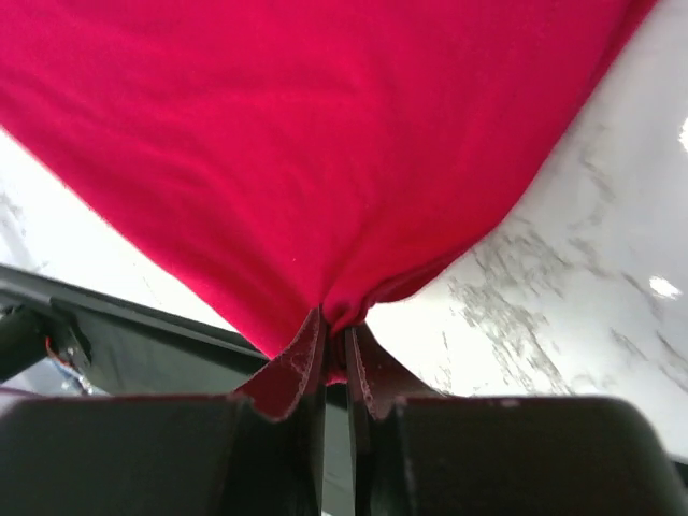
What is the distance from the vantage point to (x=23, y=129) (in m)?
0.264

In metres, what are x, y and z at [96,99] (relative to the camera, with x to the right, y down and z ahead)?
(-0.133, -0.086, 0.225)

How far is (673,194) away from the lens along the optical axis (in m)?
0.110

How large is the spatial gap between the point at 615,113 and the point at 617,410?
0.103m

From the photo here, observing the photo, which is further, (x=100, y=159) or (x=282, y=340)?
(x=100, y=159)

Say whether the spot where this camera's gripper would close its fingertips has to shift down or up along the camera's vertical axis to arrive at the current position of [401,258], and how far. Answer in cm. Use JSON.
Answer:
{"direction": "up", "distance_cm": 2.1}

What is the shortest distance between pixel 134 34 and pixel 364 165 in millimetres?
128

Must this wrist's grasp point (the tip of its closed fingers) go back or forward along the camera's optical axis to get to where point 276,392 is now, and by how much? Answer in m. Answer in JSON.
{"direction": "back", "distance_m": 0.072}

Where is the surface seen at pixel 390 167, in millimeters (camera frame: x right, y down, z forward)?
(17, -32, 148)

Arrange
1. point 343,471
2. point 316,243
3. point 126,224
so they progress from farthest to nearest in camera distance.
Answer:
1. point 343,471
2. point 126,224
3. point 316,243

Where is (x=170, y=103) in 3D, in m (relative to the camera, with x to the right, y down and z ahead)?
(-0.080, -0.073, 0.196)

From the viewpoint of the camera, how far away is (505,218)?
138 mm

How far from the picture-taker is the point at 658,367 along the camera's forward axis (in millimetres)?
133

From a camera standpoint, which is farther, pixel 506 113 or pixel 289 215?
pixel 289 215

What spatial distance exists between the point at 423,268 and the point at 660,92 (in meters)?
0.083

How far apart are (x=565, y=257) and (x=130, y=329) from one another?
34.3 cm

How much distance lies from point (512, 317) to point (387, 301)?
0.048 meters

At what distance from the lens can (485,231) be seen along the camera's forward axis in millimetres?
141

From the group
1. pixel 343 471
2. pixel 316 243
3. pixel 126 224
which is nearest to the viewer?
pixel 316 243

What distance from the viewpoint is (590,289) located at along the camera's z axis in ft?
0.437

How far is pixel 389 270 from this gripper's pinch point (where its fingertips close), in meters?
0.026

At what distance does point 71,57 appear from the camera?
22.2 centimetres

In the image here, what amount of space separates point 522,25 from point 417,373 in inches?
5.63

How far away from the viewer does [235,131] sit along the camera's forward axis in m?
0.181

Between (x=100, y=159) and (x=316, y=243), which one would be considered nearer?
(x=316, y=243)

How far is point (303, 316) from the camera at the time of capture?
197mm

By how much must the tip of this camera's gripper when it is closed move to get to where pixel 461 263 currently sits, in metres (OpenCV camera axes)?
(0.046, -0.019, 0.006)
